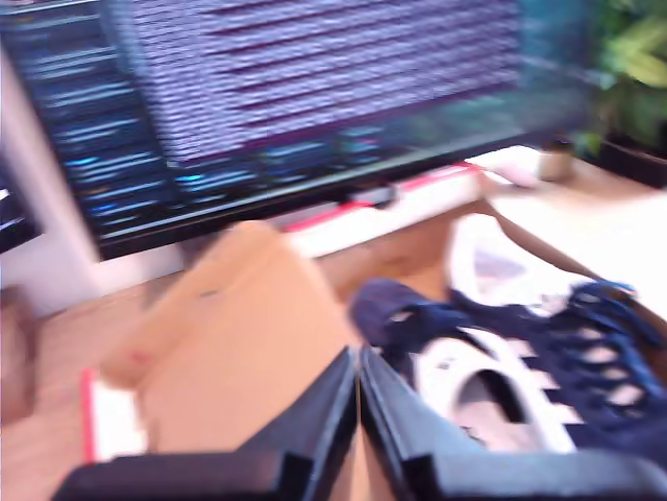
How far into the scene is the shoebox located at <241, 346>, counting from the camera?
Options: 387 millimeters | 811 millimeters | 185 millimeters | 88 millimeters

387 millimeters

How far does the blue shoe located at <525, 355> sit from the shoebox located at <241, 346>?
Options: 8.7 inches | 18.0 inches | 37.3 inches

8.7 inches

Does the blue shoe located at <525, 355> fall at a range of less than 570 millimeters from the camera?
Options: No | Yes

Yes

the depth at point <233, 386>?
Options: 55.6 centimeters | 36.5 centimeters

36.5 centimeters

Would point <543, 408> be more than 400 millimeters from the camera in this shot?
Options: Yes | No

No

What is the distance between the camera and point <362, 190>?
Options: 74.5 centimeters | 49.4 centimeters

49.4 centimeters

